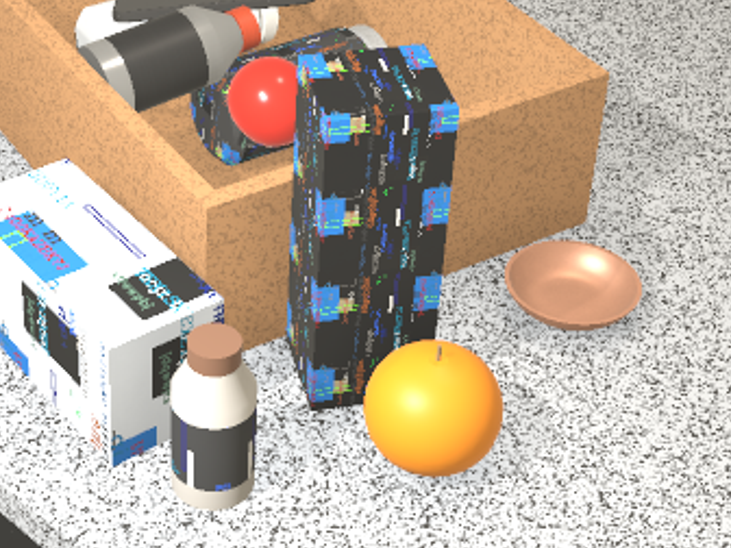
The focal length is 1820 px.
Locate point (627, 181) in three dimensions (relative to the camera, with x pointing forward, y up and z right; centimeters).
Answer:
(130.1, 6.5, 18.4)

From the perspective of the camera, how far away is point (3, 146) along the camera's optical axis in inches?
50.84

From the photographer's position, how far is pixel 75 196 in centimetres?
109.6

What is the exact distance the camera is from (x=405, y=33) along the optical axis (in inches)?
53.10

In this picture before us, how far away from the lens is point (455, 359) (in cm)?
102.8

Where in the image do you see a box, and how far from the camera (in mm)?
[366,214], 1009 mm

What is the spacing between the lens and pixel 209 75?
121.3cm

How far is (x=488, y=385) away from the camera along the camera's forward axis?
3.370 feet

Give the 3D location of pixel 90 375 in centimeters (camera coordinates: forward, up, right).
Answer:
(102.1, -5.7, -15.5)

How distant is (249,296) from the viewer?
1107 mm

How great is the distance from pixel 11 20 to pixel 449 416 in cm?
43.3

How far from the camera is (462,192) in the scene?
3.829ft

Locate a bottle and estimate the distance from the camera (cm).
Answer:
(172, 53), 119.2 cm
